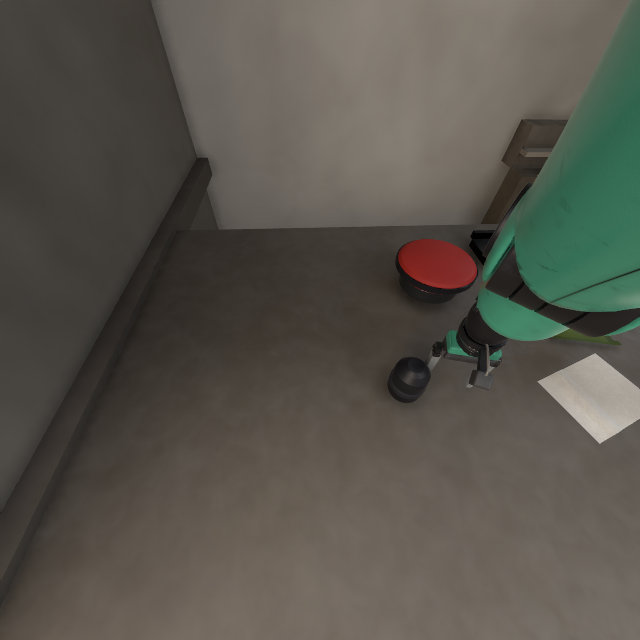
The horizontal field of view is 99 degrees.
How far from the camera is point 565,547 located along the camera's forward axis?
0.417m

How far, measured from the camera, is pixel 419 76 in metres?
1.134

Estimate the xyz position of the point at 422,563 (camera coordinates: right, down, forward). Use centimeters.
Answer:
(15.2, 36.2, 40.1)

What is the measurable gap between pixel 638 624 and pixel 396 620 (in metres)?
0.330

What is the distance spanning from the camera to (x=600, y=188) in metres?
0.068

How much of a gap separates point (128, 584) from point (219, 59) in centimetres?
154.3

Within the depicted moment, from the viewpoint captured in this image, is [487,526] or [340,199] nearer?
[487,526]

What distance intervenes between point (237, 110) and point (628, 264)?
1.486 m

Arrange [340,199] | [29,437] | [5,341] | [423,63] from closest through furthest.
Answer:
[5,341], [29,437], [423,63], [340,199]

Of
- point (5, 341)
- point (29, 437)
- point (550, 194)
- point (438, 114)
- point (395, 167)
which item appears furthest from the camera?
point (395, 167)

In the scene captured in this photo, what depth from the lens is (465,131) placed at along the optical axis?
1.304 meters

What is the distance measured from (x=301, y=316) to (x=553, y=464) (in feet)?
1.920

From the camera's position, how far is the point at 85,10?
62.8cm

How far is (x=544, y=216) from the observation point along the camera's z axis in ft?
0.332

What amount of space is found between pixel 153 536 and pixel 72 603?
108mm

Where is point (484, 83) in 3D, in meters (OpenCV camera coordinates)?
(0.711, -1.023, 1.168)

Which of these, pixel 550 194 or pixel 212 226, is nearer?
pixel 550 194

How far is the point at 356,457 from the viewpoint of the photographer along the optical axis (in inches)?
19.35

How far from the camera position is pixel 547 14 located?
102.3 centimetres

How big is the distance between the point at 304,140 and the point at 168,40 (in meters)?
0.592

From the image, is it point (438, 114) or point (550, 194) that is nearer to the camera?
point (550, 194)

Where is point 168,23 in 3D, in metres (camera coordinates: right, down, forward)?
(-0.544, -1.064, 0.970)

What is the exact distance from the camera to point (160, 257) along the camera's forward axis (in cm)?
82.2
